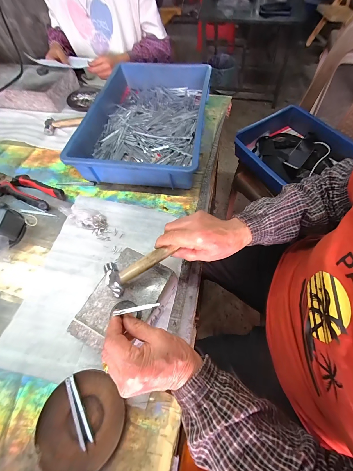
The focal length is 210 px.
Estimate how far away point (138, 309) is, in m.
0.247
